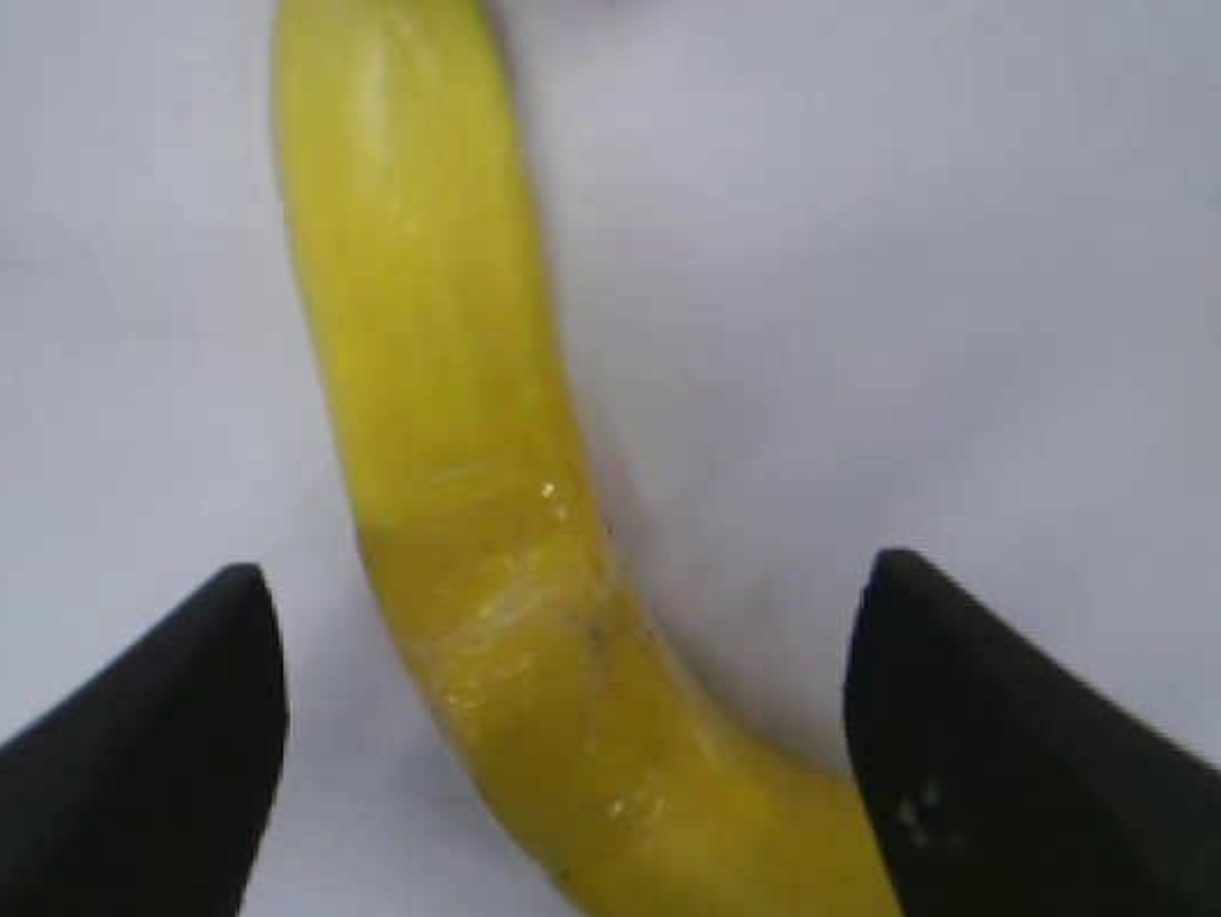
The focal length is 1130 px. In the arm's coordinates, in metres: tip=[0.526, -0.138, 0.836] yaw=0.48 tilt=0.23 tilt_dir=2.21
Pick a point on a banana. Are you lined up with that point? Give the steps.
Banana: at (489, 533)
Where the gripper would land: (574, 606)
Gap right in the image ≈ -0.010 m
Gap up in the image ≈ 0.010 m
Image right, in the arm's axes = (cos(yaw), sin(yaw)) = (cos(0.48), sin(0.48)) = (0.887, 0.462)
Image up, in the arm's axes = (-sin(yaw), cos(yaw)) = (-0.462, 0.887)
Move = gap right · image right + gap up · image up = -0.010 · (0.887, 0.462) + 0.010 · (-0.462, 0.887) = (-0.013, 0.004) m
Goal = tip + move = (0.526, -0.138) + (-0.013, 0.004) = (0.513, -0.134) m
Length of the move = √((-0.013)² + 0.004²) = 0.014 m
Lined up (within 0.02 m)? 0.014 < 0.02, so yes
